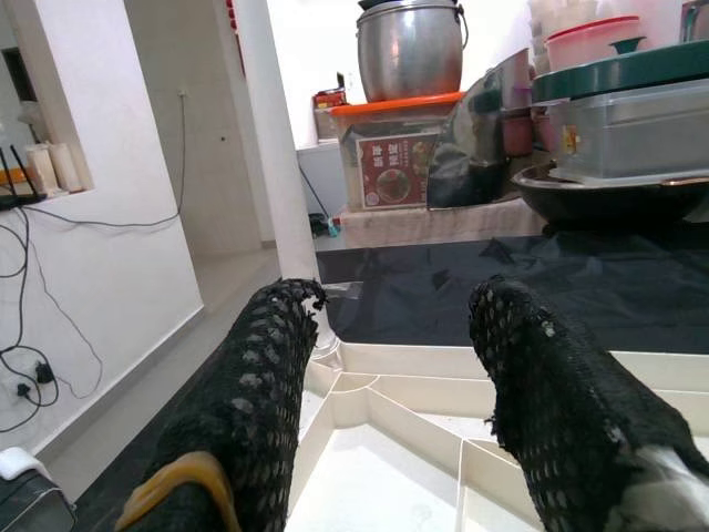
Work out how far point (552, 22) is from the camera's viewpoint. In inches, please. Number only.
43.8
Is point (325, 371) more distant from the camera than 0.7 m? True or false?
false
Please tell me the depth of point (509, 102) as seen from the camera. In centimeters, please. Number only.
104.6
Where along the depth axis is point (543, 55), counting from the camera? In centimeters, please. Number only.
110.9
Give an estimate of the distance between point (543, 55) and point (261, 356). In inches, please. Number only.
49.6
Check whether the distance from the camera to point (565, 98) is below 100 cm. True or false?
true
